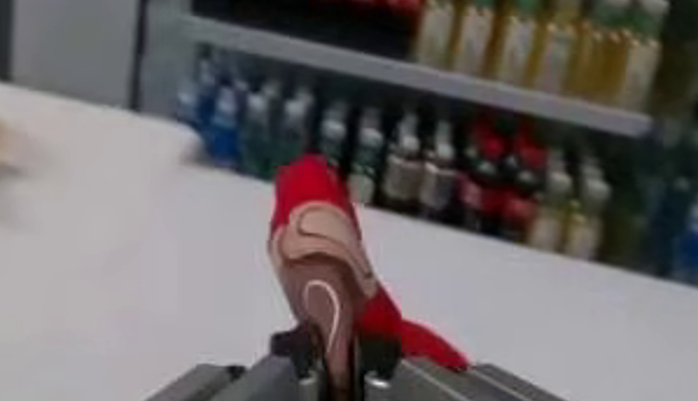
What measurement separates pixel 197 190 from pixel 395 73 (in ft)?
2.674

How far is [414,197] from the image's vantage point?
58.71 inches

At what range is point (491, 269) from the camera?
620 mm

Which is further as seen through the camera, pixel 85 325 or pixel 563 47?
pixel 563 47

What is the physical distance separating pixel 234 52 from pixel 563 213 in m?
0.780

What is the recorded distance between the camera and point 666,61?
1371 mm

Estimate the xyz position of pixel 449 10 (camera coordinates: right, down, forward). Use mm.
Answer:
(175, -338, 1370)

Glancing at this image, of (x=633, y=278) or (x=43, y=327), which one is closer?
(x=43, y=327)

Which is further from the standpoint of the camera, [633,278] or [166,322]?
[633,278]

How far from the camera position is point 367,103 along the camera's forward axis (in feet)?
5.408

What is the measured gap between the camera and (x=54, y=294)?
47.1cm

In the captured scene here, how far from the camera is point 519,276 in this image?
0.619 m

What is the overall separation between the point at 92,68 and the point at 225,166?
2.952 feet

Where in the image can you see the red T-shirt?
[304, 192]

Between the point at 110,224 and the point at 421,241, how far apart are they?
0.806ft

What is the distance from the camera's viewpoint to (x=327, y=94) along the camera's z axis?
1.648 m

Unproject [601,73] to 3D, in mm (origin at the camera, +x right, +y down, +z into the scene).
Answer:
(445, -228, 1397)

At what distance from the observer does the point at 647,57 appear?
1367mm
